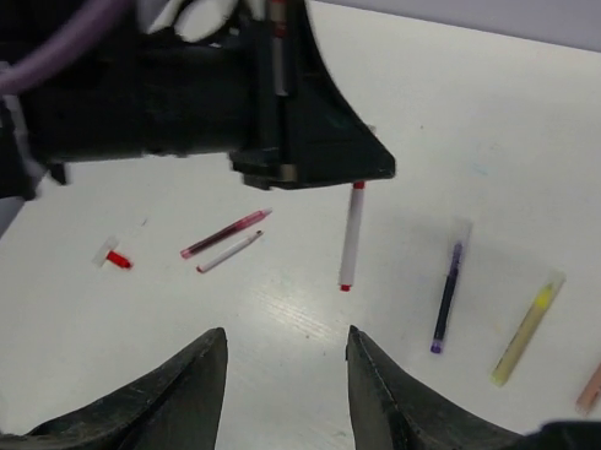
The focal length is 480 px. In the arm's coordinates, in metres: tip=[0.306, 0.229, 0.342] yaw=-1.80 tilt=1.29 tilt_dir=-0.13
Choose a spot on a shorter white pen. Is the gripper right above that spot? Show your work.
Shorter white pen: at (249, 240)
Going straight down, the gripper lands at: (413, 435)
Offset right in the picture ≈ -0.169 m
Offset up in the picture ≈ 0.220 m
Picture right, in the arm's axes = (cos(yaw), sin(yaw)) = (cos(-1.80), sin(-1.80)) = (-0.227, -0.974)
Picture up, in the arm's axes = (-sin(yaw), cos(yaw)) = (0.974, -0.227)
Move = offset right × picture right + offset up × picture up = -0.169 × (-0.227, -0.974) + 0.220 × (0.974, -0.227) = (0.253, 0.115) m
Target = tip + move = (0.306, 0.229) + (0.253, 0.115) = (0.559, 0.344) m
Distance to move = √(0.253² + 0.115²) = 0.278 m
Lined up (within 0.02 m)? 0.278 ≥ 0.02, so no
